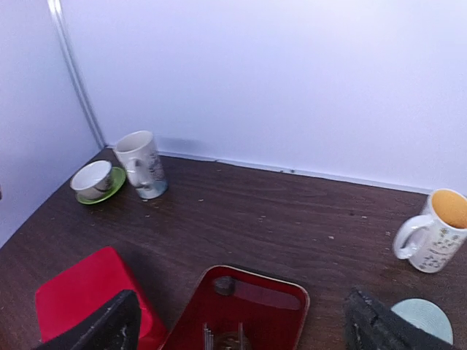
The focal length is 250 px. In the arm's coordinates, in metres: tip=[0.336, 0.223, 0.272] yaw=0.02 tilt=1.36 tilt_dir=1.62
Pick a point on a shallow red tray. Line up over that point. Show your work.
Shallow red tray: at (271, 327)
Spot straight below the gripper: below the image
Error right in the image ≈ 0.010 m
Error up in the image ≈ 0.074 m
Image right, in the arm's axes = (cos(yaw), sin(yaw)) = (cos(0.02), sin(0.02)) = (1.000, 0.020)
Image up, in the arm's axes = (-sin(yaw), cos(yaw)) = (-0.020, 1.000)
Move = error right × image right + error up × image up = 0.010 × (1.000, 0.020) + 0.074 × (-0.020, 1.000) = (0.009, 0.074) m
New position = tip + move = (0.336, 0.223) + (0.009, 0.074) = (0.345, 0.297) m
Length of the move = √(0.009² + 0.074²) = 0.075 m
Lined up before moving (within 0.02 m)? 0.075 ≥ 0.02, so no
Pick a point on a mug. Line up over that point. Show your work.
Mug: at (135, 151)
Spot straight below the gripper: below the image
Error right in the image ≈ -0.224 m
Error up in the image ≈ 0.365 m
Image right, in the arm's axes = (cos(yaw), sin(yaw)) = (cos(0.02), sin(0.02)) = (1.000, 0.020)
Image up, in the arm's axes = (-sin(yaw), cos(yaw)) = (-0.020, 1.000)
Move = error right × image right + error up × image up = -0.224 × (1.000, 0.020) + 0.365 × (-0.020, 1.000) = (-0.231, 0.361) m
New position = tip + move = (0.336, 0.223) + (-0.231, 0.361) = (0.105, 0.584) m
Length of the move = √((-0.231)² + 0.361²) = 0.429 m
Lined up before moving (within 0.02 m)? 0.429 ≥ 0.02, so no
